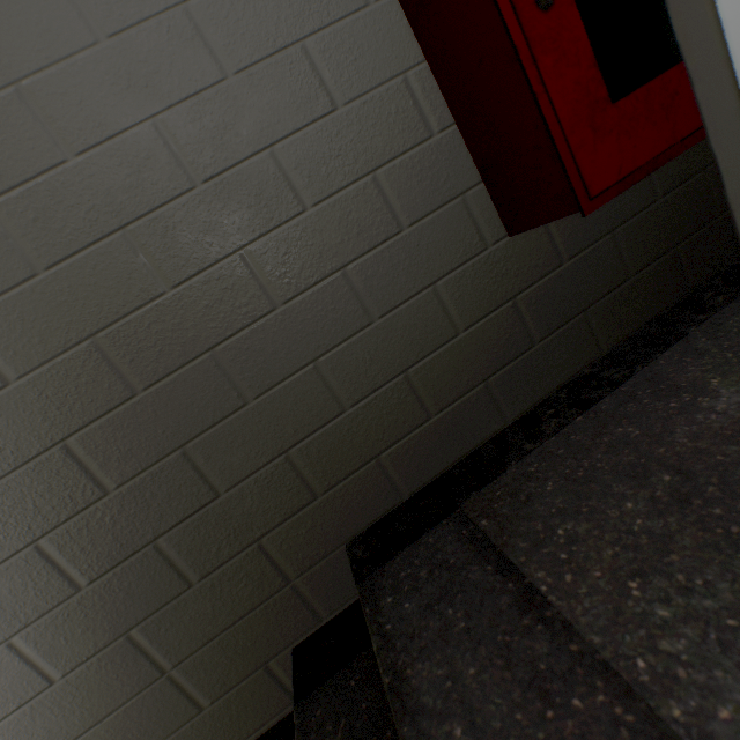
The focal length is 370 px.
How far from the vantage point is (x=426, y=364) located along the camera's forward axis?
3.53ft

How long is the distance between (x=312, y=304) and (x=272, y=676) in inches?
43.0

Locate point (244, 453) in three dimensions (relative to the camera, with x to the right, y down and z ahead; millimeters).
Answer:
(-335, 224, 988)

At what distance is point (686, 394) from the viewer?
881 mm

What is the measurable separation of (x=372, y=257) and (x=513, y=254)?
0.43 metres

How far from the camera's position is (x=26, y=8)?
766 millimetres

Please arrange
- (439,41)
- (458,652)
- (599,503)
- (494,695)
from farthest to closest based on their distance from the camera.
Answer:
(439,41) → (599,503) → (458,652) → (494,695)

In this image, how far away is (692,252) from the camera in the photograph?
1.25m

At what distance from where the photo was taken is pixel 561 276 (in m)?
1.14

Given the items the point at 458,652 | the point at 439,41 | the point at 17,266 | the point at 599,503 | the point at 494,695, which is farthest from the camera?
the point at 439,41

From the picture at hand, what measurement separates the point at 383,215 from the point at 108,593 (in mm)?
1219

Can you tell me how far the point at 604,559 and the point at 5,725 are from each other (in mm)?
1479

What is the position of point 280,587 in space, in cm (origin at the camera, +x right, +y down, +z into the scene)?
(-26, 62, 106)

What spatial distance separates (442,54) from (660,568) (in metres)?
1.17

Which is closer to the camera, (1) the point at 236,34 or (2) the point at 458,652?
(2) the point at 458,652

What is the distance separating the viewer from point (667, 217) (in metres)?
1.21

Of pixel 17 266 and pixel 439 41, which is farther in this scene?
pixel 439 41

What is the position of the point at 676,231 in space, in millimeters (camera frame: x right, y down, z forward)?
(1014, -456, 1222)

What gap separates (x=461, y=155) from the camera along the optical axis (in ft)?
3.34

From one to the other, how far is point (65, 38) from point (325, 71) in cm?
55

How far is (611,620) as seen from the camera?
1.87 ft

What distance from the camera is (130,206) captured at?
2.80 feet

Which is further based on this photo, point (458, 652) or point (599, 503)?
point (599, 503)
